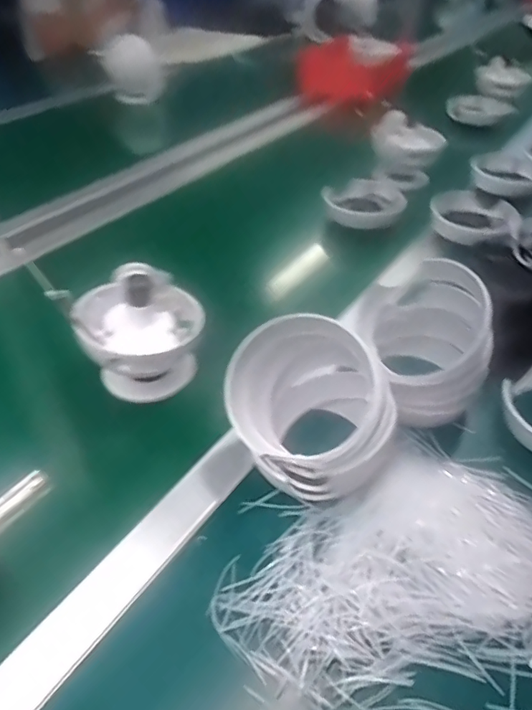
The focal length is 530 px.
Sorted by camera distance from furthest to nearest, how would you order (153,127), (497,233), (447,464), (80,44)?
1. (80,44)
2. (153,127)
3. (497,233)
4. (447,464)

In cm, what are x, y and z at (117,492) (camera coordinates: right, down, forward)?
(-28.6, 26.4, 100.9)

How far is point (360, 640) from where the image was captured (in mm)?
350

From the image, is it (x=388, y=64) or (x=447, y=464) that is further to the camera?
(x=388, y=64)

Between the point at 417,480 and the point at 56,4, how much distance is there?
1920 mm

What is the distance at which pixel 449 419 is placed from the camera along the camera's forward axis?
48.4cm

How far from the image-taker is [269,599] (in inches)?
14.66

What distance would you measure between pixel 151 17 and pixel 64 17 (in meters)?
0.291

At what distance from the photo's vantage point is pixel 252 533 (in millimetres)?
417

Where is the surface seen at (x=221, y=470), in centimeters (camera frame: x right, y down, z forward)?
(-4.4, 11.5, 52.1)

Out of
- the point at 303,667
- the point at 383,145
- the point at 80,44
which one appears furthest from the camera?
the point at 80,44

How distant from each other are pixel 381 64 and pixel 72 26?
1.068 m

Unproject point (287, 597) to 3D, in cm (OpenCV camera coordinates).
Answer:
(1.5, 17.2, 37.2)

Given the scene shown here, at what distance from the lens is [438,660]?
0.347 metres

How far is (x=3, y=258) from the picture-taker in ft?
2.408

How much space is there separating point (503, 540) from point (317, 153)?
0.815 m

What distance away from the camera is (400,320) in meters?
0.530

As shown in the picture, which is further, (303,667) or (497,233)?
(497,233)

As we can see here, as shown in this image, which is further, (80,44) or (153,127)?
(80,44)

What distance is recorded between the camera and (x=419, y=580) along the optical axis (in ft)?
1.245

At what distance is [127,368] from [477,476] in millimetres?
328

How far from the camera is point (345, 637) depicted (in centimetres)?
35.0

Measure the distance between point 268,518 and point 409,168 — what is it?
695 mm
